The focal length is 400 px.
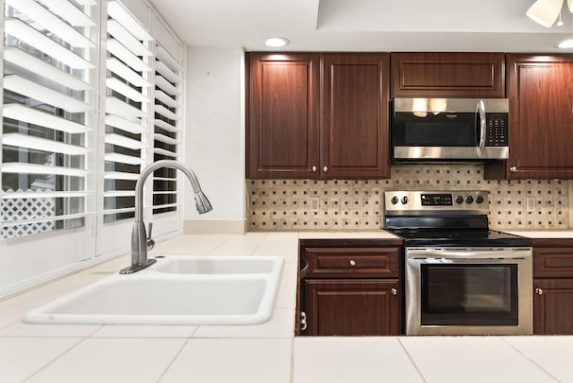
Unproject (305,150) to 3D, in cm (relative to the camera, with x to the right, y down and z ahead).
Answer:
(13, -27, 267)

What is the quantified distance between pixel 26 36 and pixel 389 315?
2.17 meters

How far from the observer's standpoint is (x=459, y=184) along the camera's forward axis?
9.79 ft

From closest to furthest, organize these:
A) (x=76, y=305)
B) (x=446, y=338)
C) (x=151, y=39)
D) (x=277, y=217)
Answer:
(x=446, y=338), (x=76, y=305), (x=151, y=39), (x=277, y=217)

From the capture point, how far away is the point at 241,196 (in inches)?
104

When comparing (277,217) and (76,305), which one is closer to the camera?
(76,305)

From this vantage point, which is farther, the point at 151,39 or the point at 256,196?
the point at 256,196

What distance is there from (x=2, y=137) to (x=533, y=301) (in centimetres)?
270

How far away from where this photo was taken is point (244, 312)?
1.25 m

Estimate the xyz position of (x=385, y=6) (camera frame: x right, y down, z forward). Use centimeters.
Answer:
(60, -111, 242)

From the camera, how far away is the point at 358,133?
2.67 m

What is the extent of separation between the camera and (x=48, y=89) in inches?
44.7

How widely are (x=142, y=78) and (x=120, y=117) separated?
31 centimetres

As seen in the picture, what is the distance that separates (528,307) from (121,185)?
7.72 feet

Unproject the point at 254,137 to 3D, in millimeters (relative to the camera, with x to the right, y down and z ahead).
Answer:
(-214, -359, 2679)

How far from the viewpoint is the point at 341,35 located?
2.43m

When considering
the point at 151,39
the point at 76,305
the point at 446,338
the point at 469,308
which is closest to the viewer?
the point at 446,338

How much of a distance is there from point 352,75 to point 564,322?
2012 millimetres

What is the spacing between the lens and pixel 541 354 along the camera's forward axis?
0.68m

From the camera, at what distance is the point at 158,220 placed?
223cm

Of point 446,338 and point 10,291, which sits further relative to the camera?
point 10,291

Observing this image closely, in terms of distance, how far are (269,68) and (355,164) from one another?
0.86 meters

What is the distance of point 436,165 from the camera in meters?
2.97
